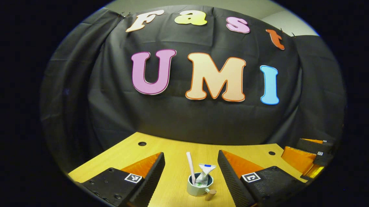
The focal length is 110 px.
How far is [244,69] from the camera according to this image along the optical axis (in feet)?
1.56

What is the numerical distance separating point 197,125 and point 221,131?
15.0cm

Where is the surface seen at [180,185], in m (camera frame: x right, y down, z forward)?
(-0.023, 0.341, 0.267)

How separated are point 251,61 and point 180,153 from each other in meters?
0.71

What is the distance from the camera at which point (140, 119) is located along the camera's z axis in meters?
0.62

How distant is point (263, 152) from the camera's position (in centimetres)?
43.4

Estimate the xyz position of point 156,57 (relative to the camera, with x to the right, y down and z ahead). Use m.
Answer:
(-0.163, -0.297, 0.523)

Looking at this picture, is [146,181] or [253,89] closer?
[146,181]

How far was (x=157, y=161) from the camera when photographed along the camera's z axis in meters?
0.11

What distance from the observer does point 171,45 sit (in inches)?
19.56

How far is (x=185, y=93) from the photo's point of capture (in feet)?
1.80

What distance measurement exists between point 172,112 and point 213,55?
0.42 metres

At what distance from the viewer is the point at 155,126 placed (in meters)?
0.61

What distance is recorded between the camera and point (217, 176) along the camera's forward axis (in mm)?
300

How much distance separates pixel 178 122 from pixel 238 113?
354mm

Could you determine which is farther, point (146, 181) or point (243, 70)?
point (243, 70)

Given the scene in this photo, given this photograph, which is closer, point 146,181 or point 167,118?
point 146,181

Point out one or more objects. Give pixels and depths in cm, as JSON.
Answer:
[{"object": "desktop", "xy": [179, 151], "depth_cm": 50.9}]
